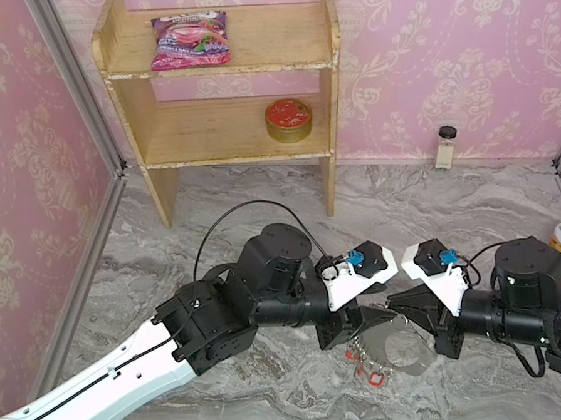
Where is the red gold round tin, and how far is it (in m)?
(288, 121), 0.965 m
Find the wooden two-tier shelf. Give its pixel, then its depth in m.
(168, 136), 0.990 m
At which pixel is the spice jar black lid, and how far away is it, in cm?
(446, 134), 117.3 cm
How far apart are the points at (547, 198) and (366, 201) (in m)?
0.454
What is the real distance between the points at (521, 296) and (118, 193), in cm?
102.4
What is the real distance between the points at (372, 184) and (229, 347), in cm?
77.9
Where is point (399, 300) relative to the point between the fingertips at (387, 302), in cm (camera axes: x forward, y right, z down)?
-1.6, 1.3, -0.6
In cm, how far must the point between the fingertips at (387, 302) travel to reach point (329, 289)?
10.7
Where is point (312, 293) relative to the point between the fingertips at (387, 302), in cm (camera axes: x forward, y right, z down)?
-7.6, -10.0, -2.6
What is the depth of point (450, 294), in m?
0.562
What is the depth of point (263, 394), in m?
0.855
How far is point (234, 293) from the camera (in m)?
0.504
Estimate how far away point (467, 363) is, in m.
0.886
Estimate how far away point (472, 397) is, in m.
0.847
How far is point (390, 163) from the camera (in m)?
1.245
